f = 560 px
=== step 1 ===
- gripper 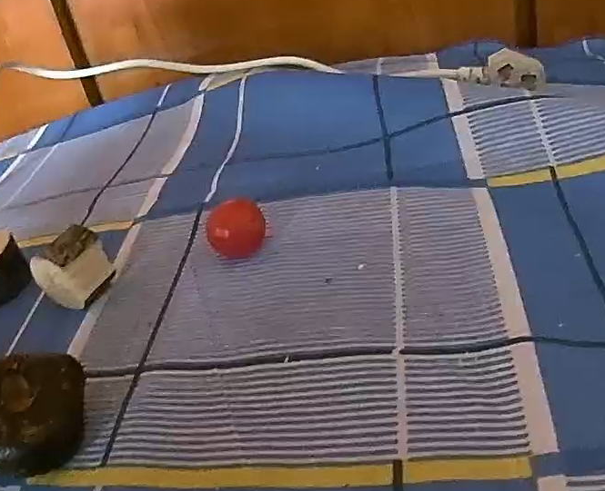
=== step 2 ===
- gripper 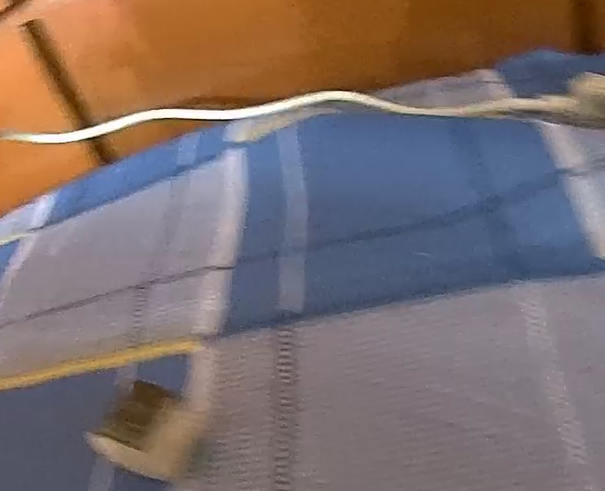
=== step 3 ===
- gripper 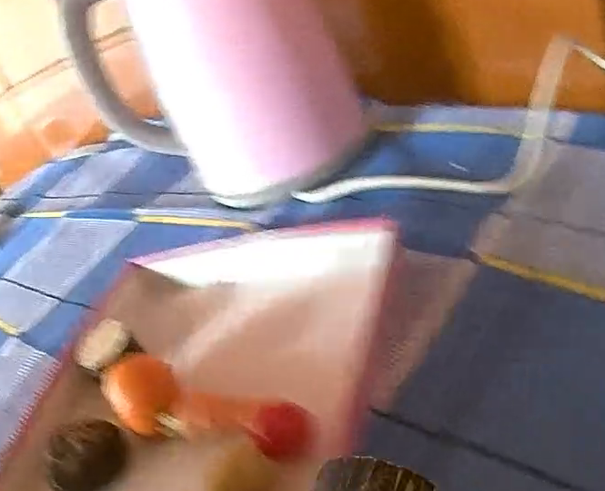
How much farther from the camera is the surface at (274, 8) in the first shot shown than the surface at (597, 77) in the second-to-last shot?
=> 6.9 inches.
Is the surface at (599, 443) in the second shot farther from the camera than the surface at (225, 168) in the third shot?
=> No.
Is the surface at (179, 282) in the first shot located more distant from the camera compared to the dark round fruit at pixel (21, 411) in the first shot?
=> Yes.
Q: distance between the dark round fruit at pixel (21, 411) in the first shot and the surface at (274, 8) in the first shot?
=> 15.1 inches.
